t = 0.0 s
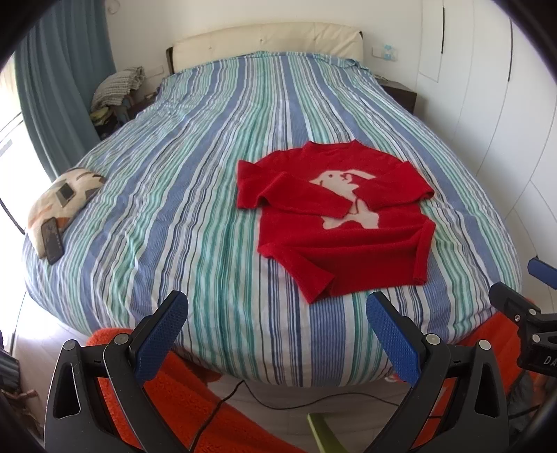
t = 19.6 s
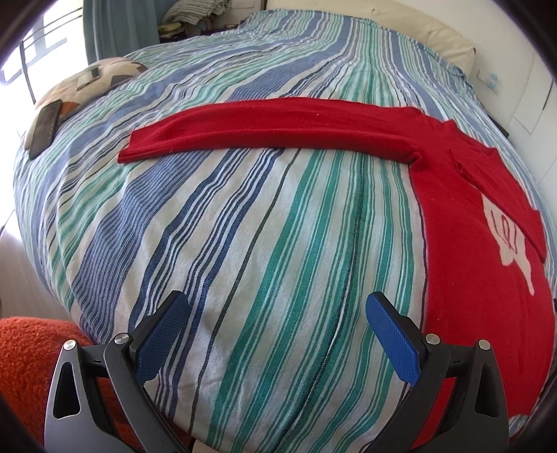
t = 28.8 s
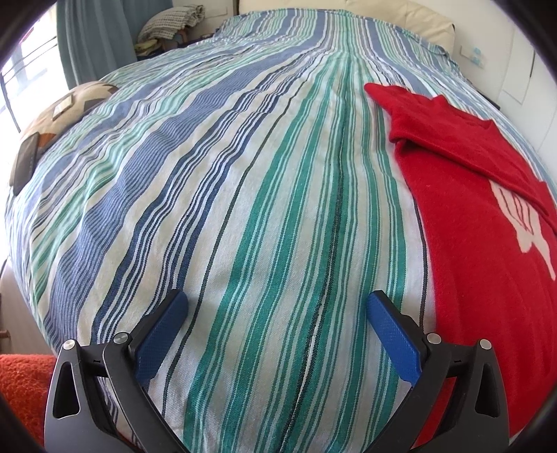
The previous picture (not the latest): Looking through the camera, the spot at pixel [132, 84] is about 11.9 in away.
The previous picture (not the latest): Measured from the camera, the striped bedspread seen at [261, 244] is 5.2 in away.
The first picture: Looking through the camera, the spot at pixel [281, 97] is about 38.7 in away.
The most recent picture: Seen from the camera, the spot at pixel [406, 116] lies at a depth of 6.4 in.
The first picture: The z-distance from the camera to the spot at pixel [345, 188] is 17.7 in.
